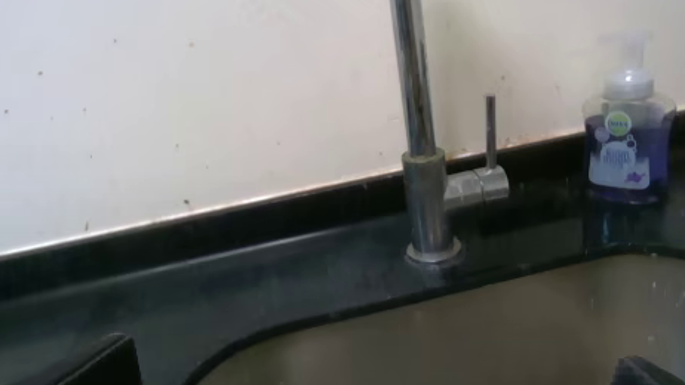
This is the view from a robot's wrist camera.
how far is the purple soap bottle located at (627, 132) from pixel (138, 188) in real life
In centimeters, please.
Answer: 49.4 centimeters
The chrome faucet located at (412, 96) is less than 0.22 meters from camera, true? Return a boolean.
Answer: False
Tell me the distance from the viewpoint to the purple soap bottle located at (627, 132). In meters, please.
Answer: 0.471 meters
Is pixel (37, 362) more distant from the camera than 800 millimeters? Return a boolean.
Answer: False
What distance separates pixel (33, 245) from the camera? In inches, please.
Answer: 19.8 inches
